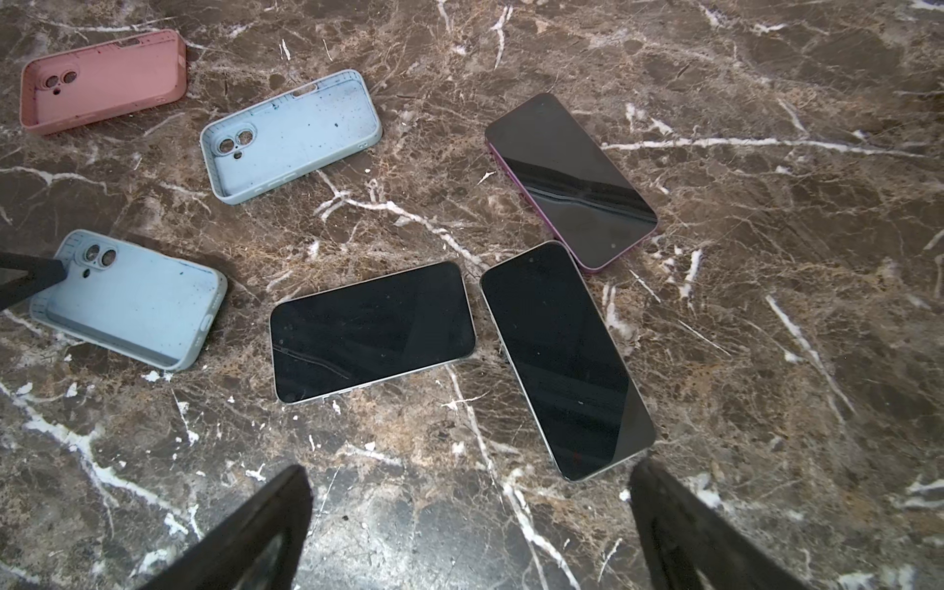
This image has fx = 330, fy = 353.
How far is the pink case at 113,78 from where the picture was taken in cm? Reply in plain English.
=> Its depth is about 31.8 cm.
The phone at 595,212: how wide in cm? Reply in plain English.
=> Best guess: 7.0 cm.
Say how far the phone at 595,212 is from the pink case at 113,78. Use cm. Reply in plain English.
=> Roughly 46.4 cm in a straight line.
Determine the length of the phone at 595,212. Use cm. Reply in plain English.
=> Roughly 14.3 cm.
